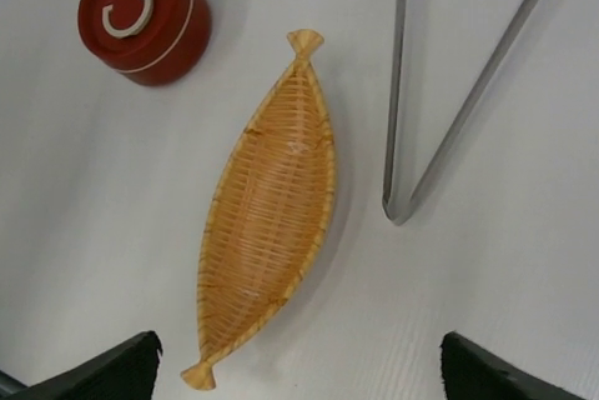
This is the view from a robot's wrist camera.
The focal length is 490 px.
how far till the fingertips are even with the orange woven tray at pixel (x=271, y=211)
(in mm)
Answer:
230 mm
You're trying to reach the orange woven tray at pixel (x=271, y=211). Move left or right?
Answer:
left
